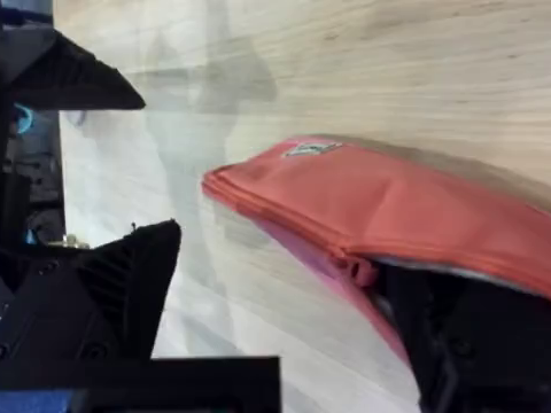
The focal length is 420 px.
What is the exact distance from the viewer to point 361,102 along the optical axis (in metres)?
0.28

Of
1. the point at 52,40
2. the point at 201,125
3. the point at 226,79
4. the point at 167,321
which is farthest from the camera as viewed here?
the point at 167,321

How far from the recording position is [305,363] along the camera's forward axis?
1.133ft

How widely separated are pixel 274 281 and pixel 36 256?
0.18m

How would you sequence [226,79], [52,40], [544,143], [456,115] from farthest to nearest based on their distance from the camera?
1. [226,79]
2. [52,40]
3. [456,115]
4. [544,143]

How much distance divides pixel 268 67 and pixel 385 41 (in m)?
0.11

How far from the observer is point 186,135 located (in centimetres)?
44.3

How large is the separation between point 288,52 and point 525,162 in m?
0.19

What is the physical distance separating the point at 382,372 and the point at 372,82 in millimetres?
196

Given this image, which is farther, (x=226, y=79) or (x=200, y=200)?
(x=200, y=200)

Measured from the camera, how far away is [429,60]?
0.788 feet

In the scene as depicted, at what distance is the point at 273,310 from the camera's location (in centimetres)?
36.9

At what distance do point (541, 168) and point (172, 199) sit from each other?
14.51 inches

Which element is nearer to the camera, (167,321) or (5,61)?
(5,61)

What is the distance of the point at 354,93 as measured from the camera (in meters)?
0.28

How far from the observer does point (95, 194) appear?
0.66 meters

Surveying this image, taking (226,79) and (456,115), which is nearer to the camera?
(456,115)

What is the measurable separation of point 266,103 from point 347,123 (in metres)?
0.09

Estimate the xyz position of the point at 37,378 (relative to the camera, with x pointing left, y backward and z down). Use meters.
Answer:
(0.056, -0.099, 0.040)

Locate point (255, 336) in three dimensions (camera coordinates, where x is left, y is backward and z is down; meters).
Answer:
(0.019, -0.392, 0.121)

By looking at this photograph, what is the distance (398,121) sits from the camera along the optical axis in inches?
10.21

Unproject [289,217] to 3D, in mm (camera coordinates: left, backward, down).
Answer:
(-7, -200, 5)

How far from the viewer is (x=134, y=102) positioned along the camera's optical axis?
0.894ft
